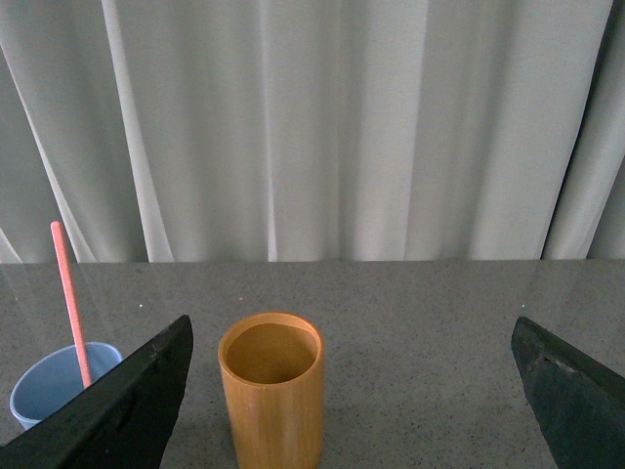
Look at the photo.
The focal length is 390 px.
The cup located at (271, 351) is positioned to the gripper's left.
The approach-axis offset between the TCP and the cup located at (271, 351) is 17.2 centimeters.
